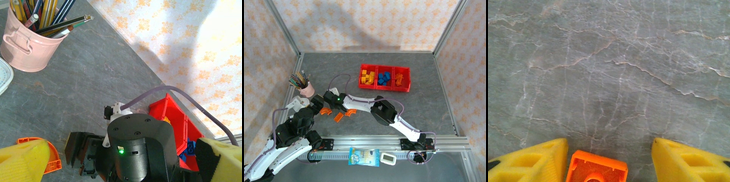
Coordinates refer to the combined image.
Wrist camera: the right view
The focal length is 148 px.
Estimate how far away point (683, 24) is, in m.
0.104
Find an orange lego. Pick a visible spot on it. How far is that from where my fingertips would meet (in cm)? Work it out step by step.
Where the fingertips would meet: pixel (610, 145), depth: about 9.3 cm
Orange lego: pixel (597, 171), depth: about 8.8 cm
Forward = object depth - fingertip depth = 8.8 - 9.3 = -0.5 cm
Right of the fingertips: about -0.8 cm
Down from the fingertips: about 1.3 cm
Distance = sqrt(forward^2 + right^2 + down^2) = sqrt((-0.5)^2 + (-0.8)^2 + 1.3^2) = 1.6 cm
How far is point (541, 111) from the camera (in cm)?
9.9
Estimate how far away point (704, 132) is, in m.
0.094
